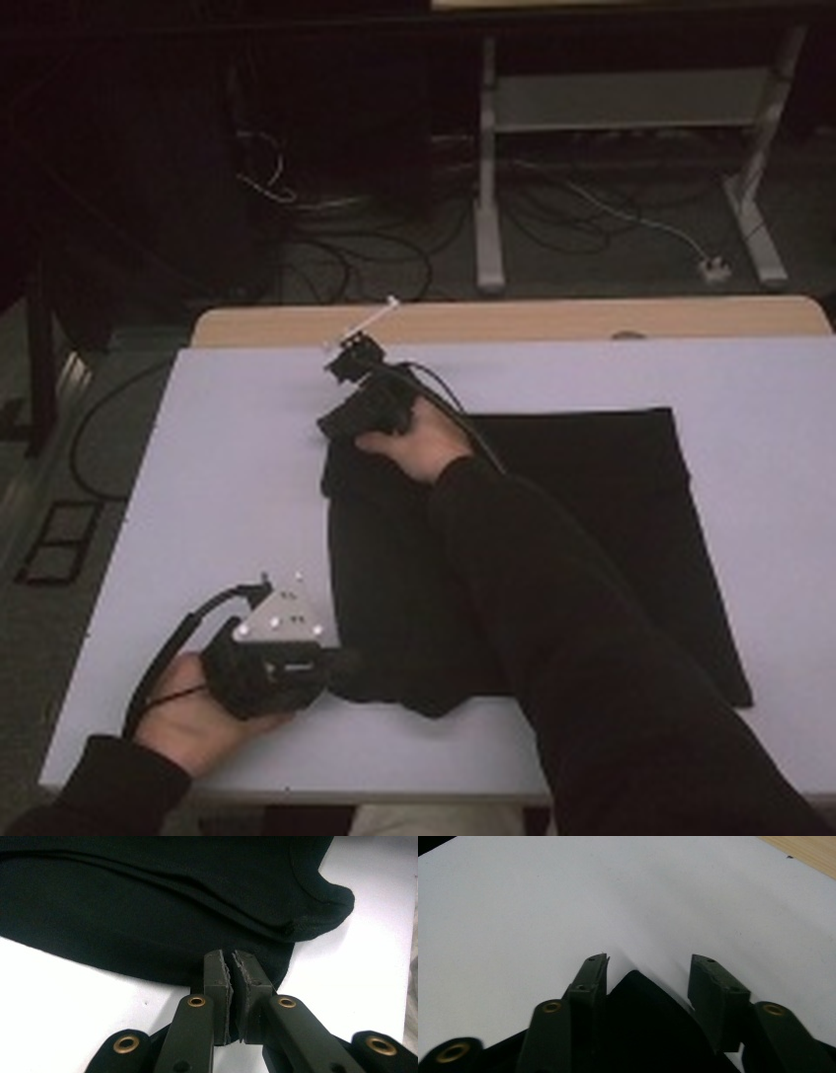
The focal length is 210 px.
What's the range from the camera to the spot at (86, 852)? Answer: 14.1cm
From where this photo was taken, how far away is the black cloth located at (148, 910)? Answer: 13.2cm
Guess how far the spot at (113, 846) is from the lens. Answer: 14.8cm
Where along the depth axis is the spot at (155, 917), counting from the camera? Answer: 12.3cm
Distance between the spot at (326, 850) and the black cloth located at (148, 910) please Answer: 13.8cm
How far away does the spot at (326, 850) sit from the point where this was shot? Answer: 15.9cm
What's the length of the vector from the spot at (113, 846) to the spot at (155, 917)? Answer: 7.0cm
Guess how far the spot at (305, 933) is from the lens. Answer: 9.1cm
